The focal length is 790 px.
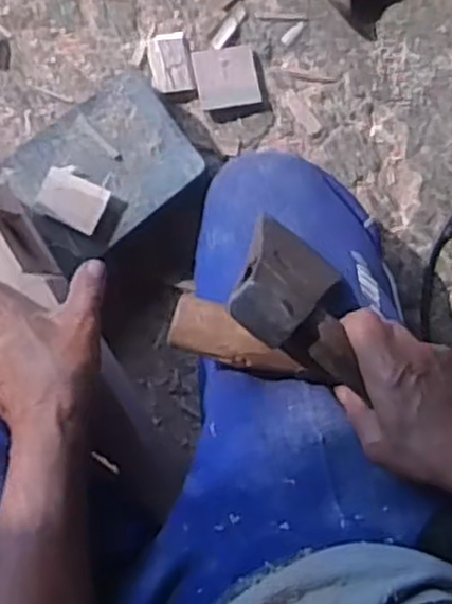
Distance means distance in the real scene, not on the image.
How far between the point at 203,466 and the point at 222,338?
91mm

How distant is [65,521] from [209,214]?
30.2 centimetres

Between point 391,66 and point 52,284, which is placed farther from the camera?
point 391,66

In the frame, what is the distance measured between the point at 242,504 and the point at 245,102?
40.2 cm

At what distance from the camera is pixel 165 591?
0.49 m

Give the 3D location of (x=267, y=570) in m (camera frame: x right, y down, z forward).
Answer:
(0.024, 0.153, 0.455)

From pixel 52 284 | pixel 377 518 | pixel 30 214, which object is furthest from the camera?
pixel 30 214

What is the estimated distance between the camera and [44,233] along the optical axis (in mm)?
710

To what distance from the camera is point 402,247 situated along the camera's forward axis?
0.78 m

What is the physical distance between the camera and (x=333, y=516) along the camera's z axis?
21.05 inches

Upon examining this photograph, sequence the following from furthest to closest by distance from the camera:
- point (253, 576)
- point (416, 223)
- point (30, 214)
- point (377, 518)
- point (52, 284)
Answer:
point (416, 223)
point (30, 214)
point (52, 284)
point (377, 518)
point (253, 576)

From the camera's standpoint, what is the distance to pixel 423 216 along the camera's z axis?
0.78 m

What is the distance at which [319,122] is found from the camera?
2.531ft

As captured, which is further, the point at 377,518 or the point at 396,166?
the point at 396,166

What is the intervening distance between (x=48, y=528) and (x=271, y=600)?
0.453 feet

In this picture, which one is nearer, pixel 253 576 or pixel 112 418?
pixel 253 576

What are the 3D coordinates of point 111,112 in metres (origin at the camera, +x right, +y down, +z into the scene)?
(-0.102, -0.170, 0.713)

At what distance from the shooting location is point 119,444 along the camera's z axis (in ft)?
2.03

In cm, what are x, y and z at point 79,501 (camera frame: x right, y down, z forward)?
(-9.2, 12.7, 51.7)

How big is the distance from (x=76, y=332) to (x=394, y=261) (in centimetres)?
36.0

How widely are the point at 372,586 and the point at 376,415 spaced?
0.375ft

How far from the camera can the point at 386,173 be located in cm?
78.1

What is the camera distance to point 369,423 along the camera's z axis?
51.9cm
